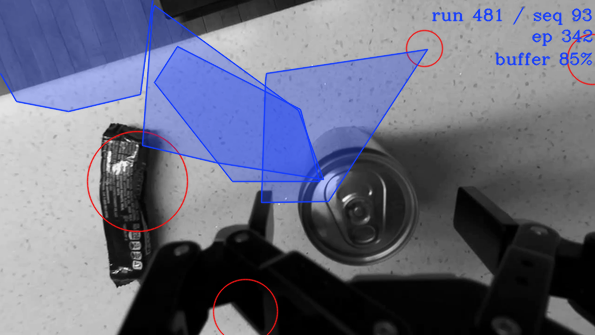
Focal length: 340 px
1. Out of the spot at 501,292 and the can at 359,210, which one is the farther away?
the can at 359,210
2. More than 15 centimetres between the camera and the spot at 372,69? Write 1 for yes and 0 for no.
1
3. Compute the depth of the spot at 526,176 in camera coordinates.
25.2 centimetres
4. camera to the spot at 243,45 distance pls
24.4 centimetres
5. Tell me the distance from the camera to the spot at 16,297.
29.4 centimetres
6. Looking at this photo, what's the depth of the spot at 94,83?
25.3 centimetres
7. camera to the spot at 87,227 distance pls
27.8 centimetres
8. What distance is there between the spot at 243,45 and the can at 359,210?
15.7 centimetres
